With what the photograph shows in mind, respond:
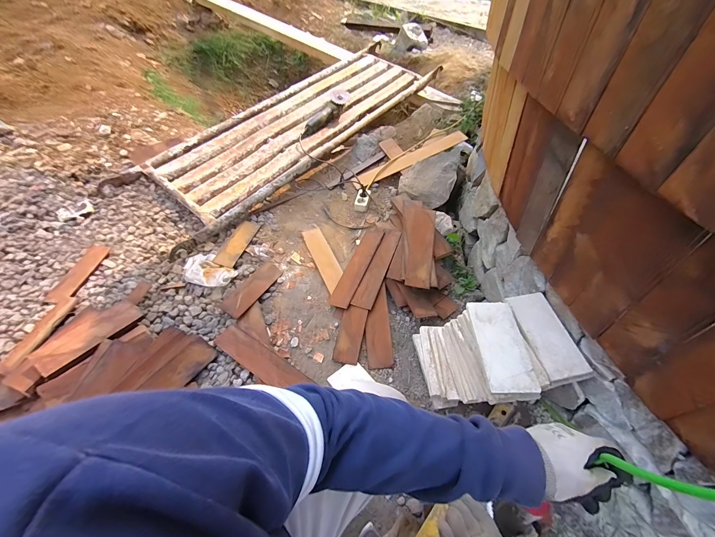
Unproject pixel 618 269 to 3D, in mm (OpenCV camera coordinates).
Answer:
(455, 1, 524)

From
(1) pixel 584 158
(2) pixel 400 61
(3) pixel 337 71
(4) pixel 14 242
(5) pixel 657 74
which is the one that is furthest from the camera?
(2) pixel 400 61

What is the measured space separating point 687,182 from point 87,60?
2711 mm

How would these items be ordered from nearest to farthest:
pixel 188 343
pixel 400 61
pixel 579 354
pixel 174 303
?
pixel 579 354
pixel 188 343
pixel 174 303
pixel 400 61

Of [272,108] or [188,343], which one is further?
[272,108]

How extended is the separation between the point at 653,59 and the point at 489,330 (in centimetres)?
49.5

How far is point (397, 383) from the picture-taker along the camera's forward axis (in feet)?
2.77

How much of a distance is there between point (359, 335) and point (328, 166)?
935 millimetres

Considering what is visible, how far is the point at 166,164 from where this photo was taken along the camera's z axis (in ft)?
4.36

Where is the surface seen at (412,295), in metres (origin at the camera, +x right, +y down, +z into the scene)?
(0.176, 0.086, 0.961)

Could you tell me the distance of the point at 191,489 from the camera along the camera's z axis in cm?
12.9

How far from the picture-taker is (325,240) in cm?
120.0

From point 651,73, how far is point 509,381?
0.52 meters

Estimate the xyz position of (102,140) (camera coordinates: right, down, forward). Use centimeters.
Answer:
(-119.9, -60.0, 141.2)

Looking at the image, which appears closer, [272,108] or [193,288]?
[193,288]

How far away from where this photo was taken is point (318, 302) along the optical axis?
102.1 cm

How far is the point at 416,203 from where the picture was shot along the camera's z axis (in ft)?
3.79

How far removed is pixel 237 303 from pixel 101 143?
1.16m

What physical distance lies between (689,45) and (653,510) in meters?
0.81

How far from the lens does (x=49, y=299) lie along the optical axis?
962 mm

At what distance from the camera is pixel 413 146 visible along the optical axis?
1553 mm

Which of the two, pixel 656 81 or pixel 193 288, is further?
pixel 193 288

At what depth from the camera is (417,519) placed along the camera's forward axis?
26.09 inches
